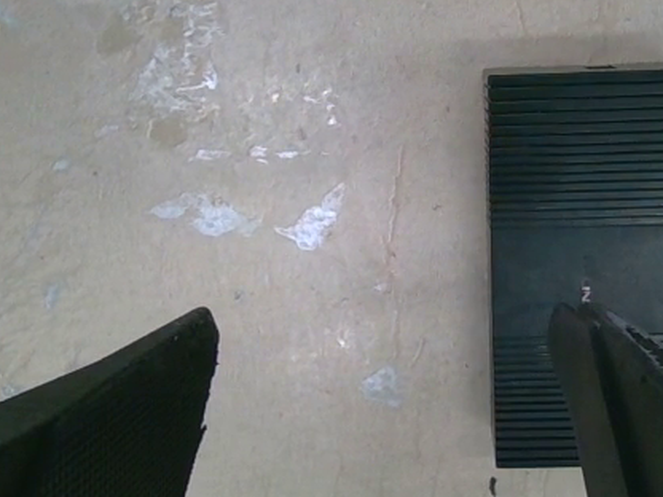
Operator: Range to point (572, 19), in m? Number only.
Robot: 0.22
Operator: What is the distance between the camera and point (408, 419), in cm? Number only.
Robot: 28
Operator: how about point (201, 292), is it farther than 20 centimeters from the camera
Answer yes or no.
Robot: Yes
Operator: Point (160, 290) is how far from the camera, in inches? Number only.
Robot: 11
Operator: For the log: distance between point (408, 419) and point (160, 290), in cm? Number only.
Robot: 11
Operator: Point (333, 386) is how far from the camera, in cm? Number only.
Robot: 28
